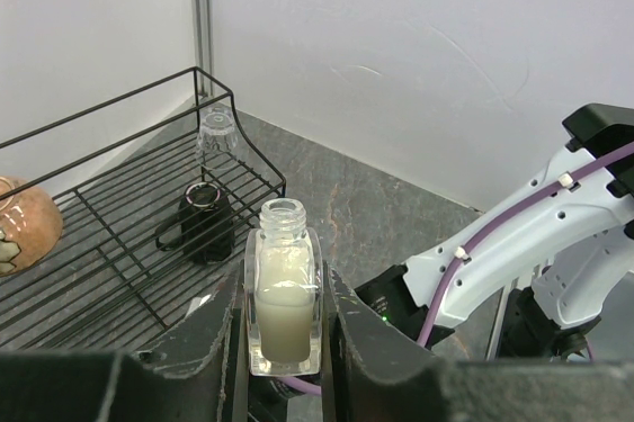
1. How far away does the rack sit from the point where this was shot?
From the look of it, the rack is 647 millimetres from the camera.
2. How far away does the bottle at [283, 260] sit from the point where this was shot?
From the look of it, the bottle at [283, 260] is 115 millimetres from the camera.
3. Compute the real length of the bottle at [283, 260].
The estimated length of the bottle at [283, 260] is 48 millimetres.
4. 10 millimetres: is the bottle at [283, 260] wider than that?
Yes
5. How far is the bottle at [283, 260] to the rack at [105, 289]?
Measured in 3D, the distance from the bottle at [283, 260] to the rack at [105, 289] is 606 millimetres.
